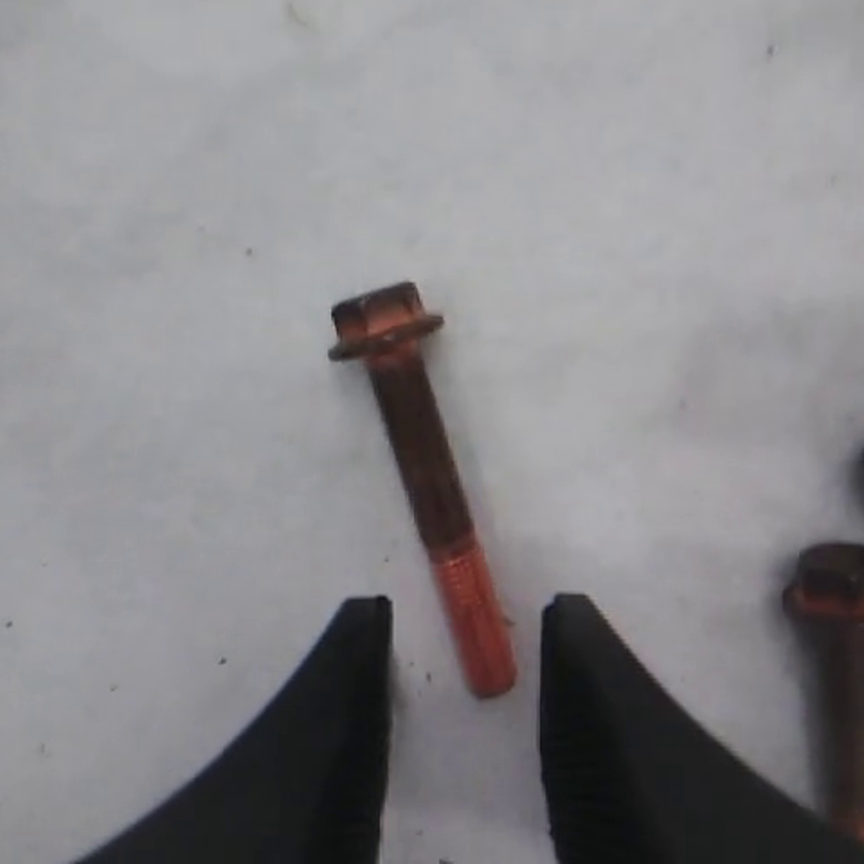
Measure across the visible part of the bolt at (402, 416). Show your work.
Actual size ≈ 6.8 cm
Edges: (375, 290), (450, 634)
Size in pixels = √((450 - 375)² + (634 - 290)²) = 352 px
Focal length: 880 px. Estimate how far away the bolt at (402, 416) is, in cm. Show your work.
Depth = focal length · actual size / size in pixels = 880 · 6.8 / 352 = 17.0 cm
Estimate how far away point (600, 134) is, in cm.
16.5
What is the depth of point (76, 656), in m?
0.181
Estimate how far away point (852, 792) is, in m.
0.167
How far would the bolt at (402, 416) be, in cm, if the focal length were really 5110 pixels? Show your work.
Depth = focal length · actual size / size in pixels = 5110 · 6.8 / 352 = 98.7 cm
